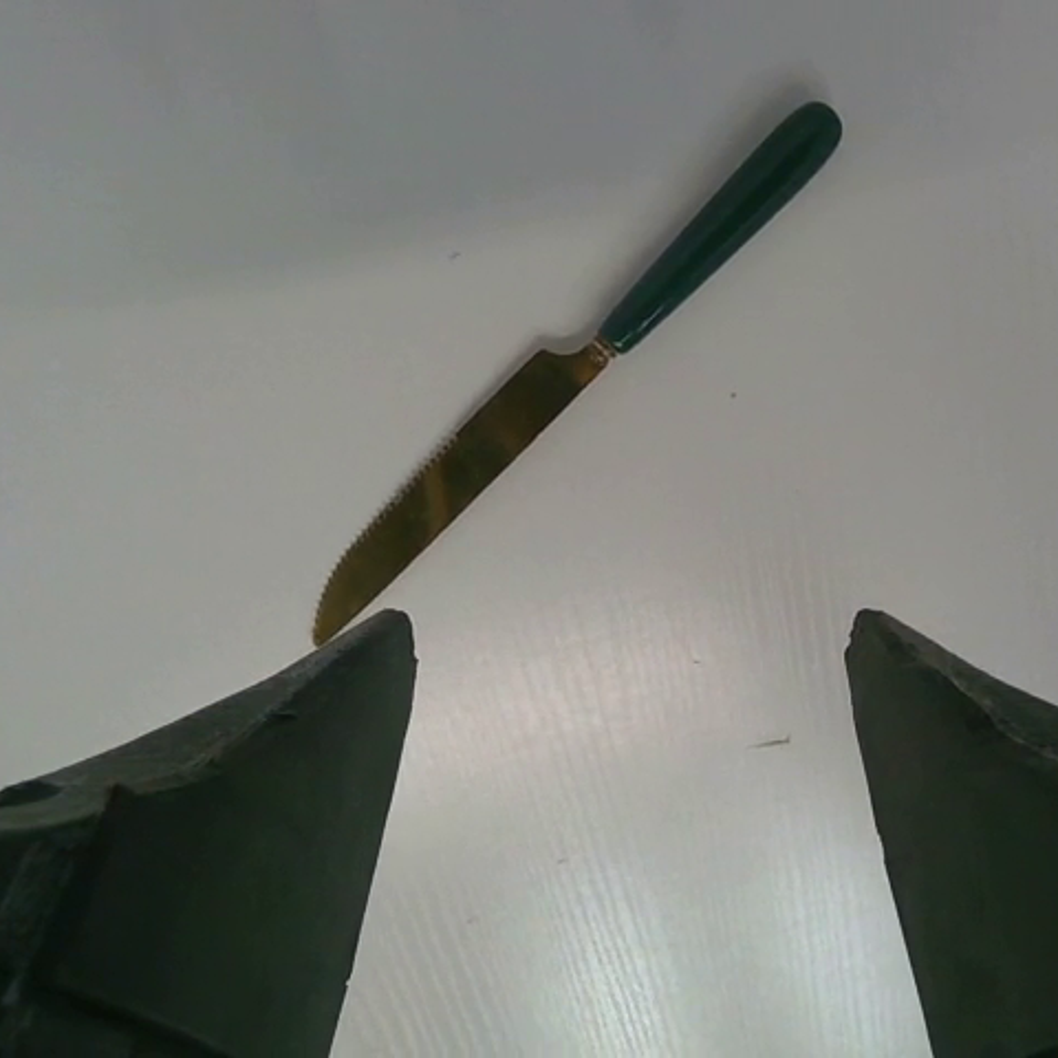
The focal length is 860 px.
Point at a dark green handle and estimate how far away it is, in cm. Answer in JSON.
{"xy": [805, 137], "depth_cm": 21.6}
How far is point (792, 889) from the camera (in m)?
0.299
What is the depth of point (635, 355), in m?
0.233
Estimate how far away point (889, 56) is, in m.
0.221
